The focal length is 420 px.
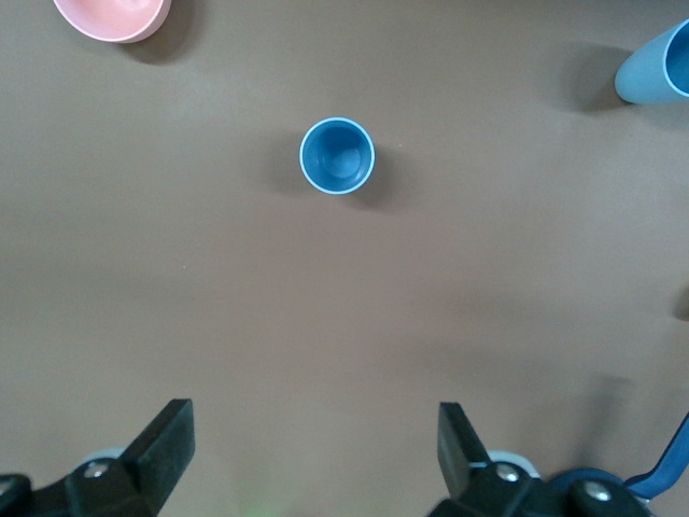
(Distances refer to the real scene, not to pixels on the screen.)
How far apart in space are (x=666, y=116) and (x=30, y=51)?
80.7 cm

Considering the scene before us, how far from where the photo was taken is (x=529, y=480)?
10.1cm

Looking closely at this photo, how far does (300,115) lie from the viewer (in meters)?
0.532

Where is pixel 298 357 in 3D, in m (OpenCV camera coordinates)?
(-0.070, 0.140, 0.602)

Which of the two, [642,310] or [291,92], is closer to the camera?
[291,92]

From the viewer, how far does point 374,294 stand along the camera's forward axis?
57.7 centimetres

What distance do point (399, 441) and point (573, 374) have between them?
0.268 metres

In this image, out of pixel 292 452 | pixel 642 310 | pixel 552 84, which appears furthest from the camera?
pixel 292 452

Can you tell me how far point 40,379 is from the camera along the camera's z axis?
2.063ft

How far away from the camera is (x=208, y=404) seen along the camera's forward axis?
2.050ft

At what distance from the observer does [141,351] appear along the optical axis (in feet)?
2.006

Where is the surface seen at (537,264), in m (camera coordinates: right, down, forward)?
(0.256, 0.006, 0.558)

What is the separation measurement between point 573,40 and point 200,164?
1.610 ft

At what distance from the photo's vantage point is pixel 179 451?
138 mm

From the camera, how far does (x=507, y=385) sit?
597 mm

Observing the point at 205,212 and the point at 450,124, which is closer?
the point at 450,124

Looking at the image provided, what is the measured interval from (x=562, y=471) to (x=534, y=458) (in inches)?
1.91
